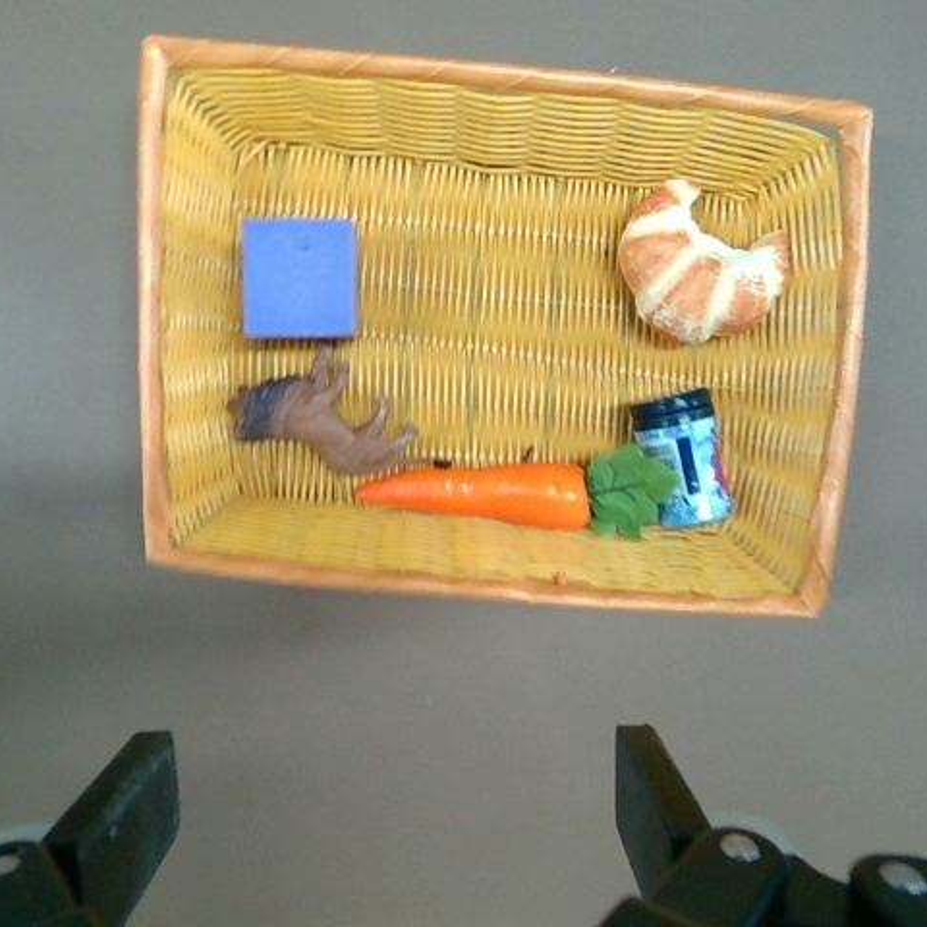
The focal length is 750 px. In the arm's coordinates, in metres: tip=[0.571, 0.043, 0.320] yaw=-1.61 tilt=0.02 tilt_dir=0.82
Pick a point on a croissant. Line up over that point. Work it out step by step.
Croissant: pixel (700, 288)
Going straight down, the gripper lands at: (433, 512)
Offset right in the picture ≈ 0.153 m
Offset up in the picture ≈ 0.130 m
Picture right, in the arm's axes = (cos(yaw), sin(yaw)) = (cos(-1.61), sin(-1.61)) = (-0.039, -0.999)
Picture up, in the arm's axes = (-sin(yaw), cos(yaw)) = (0.999, -0.039)
Move = offset right * picture right + offset up * picture up = 0.153 * (-0.039, -0.999) + 0.130 * (0.999, -0.039) = (0.124, -0.158) m
Goal = tip + move = (0.571, 0.043) + (0.124, -0.158) = (0.695, -0.115) m
Distance to move = sqrt(0.124^2 + (-0.158)^2) = 0.201 m
Lined up before moving (within 0.02 m)? 0.201 >= 0.02, so no
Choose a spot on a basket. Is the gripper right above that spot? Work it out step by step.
Basket: pixel (489, 182)
Going straight down, the gripper lands at: (433, 512)
Offset right in the picture ≈ 0.037 m
Offset up in the picture ≈ 0.203 m
Picture right, in the arm's axes = (cos(yaw), sin(yaw)) = (cos(-1.61), sin(-1.61)) = (-0.039, -0.999)
Picture up, in the arm's axes = (-sin(yaw), cos(yaw)) = (0.999, -0.039)
Move = offset right * picture right + offset up * picture up = 0.037 * (-0.039, -0.999) + 0.203 * (0.999, -0.039) = (0.201, -0.045) m
Goal = tip + move = (0.571, 0.043) + (0.201, -0.045) = (0.772, -0.002) m
Distance to move = sqrt(0.201^2 + (-0.045)^2) = 0.206 m
Lined up (within 0.02 m)? 0.206 >= 0.02, so no
